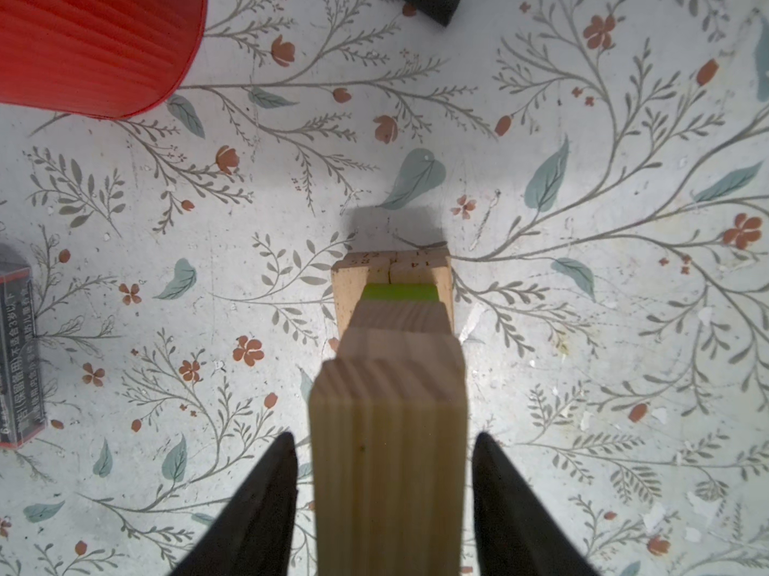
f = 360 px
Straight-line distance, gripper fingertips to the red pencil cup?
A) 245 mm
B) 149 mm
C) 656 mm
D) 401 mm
B) 149 mm

